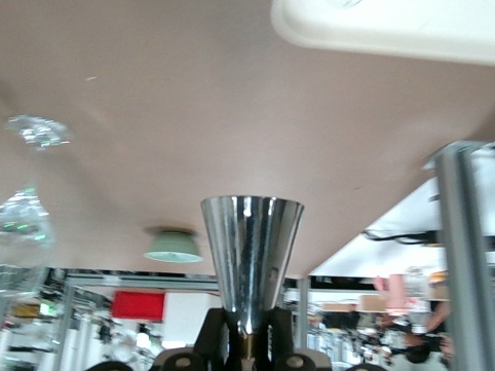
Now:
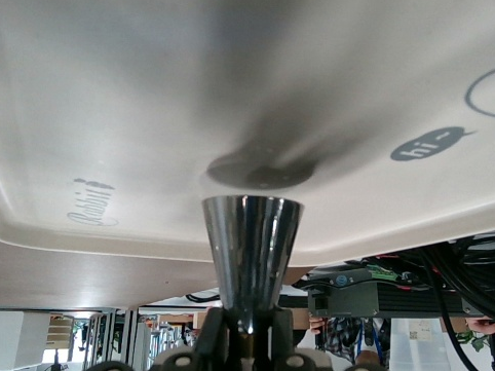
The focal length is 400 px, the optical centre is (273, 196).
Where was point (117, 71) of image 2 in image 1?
out of view
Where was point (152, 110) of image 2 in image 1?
out of view
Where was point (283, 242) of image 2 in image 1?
moved
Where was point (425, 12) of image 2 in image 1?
out of view
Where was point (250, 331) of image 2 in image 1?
moved
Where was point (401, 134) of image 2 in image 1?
out of view
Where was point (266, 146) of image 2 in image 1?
out of view
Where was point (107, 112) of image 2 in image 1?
out of view
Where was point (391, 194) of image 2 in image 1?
out of view
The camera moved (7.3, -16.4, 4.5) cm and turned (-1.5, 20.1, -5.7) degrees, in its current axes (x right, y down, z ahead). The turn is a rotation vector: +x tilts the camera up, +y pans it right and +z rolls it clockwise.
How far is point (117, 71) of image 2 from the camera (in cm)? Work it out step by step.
Match in image 1: out of view, so can't triangulate
Depth ≈ 9.4 cm
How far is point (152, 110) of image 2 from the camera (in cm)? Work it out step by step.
Match in image 1: out of view, so can't triangulate
Depth ≈ 11.1 cm
